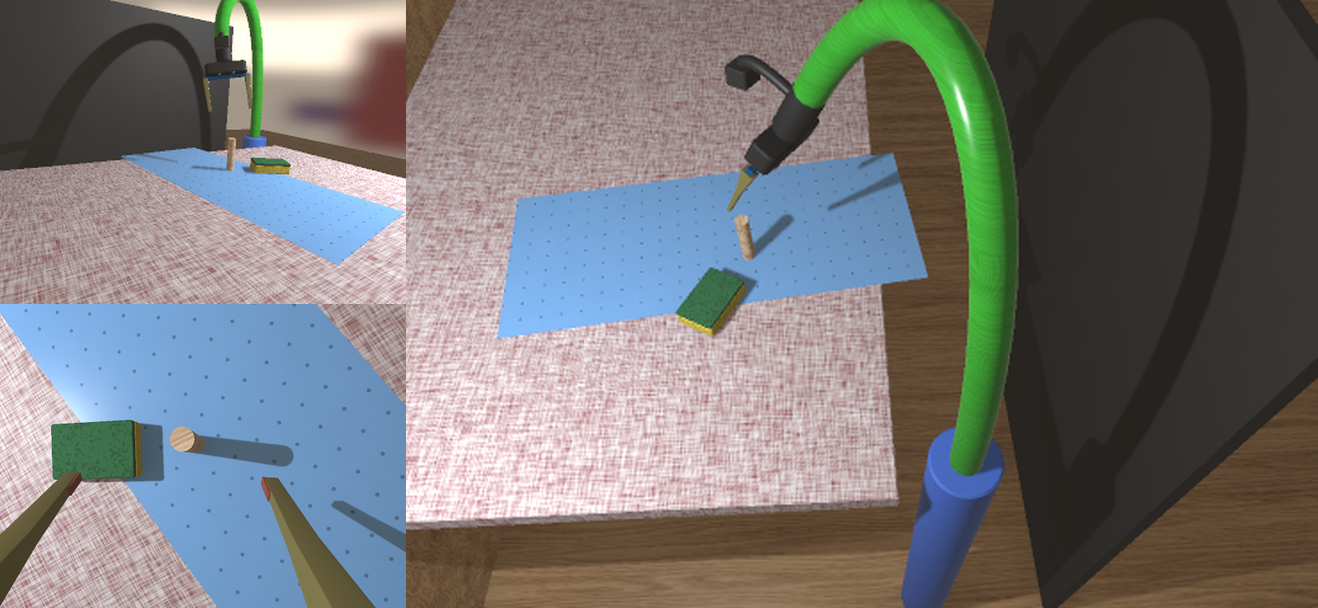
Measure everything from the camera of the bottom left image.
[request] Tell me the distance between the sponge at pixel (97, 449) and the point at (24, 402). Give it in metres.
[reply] 0.117 metres.
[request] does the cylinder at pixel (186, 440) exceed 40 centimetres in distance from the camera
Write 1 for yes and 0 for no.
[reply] 0
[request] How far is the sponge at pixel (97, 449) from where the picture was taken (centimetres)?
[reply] 26.9 centimetres.
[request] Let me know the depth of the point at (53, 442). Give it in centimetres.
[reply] 27.4 centimetres.
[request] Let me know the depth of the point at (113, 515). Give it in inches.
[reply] 11.6 inches.
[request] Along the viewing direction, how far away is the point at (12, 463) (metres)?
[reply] 0.307 metres.
